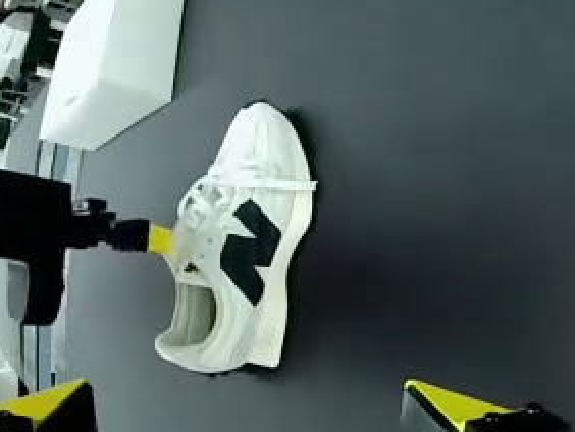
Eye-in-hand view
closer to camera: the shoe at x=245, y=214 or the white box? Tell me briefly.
The shoe, by the look of it.
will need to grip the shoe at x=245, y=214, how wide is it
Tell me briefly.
roughly 121 mm
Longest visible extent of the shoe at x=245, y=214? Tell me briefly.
About 276 mm, I think.
